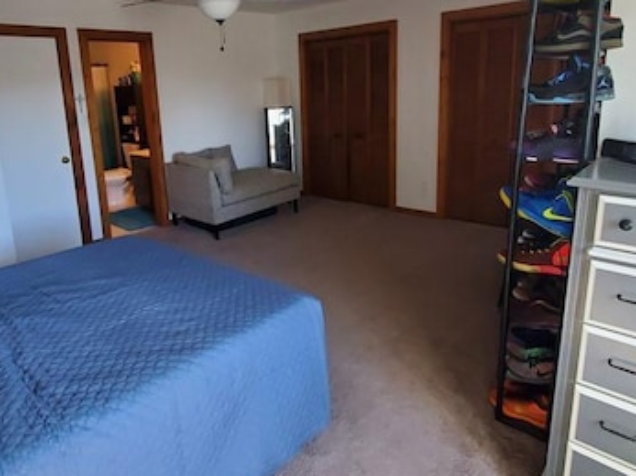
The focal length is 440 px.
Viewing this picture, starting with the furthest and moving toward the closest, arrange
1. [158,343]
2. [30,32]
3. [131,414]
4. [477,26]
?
1. [477,26]
2. [30,32]
3. [158,343]
4. [131,414]

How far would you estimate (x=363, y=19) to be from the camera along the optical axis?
15.1ft

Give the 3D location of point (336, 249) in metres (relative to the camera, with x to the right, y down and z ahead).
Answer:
(0.13, 0.06, 4.06)

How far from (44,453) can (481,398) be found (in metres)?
1.82

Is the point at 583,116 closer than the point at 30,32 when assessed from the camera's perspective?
Yes

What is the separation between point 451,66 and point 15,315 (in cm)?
412

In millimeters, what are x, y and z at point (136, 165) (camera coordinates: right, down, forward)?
(-2241, -907, 5122)

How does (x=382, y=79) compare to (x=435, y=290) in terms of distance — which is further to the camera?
(x=382, y=79)

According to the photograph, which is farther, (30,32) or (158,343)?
(30,32)

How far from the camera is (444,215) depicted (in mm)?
4850

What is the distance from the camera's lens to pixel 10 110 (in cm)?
337

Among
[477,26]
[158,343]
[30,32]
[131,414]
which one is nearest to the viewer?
[131,414]

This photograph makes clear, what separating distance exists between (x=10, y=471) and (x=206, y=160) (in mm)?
3436

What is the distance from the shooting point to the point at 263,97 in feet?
17.8

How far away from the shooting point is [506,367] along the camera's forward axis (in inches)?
80.6

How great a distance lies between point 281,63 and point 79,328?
4698 mm

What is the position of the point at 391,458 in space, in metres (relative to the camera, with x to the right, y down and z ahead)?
(0.26, 0.83, 1.96)

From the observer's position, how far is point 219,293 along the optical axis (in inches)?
72.5

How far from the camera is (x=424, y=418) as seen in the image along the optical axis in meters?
2.17

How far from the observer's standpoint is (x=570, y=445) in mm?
1619

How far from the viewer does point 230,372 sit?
5.01 ft

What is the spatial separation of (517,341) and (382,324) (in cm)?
96

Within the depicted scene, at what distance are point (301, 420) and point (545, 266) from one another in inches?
43.2
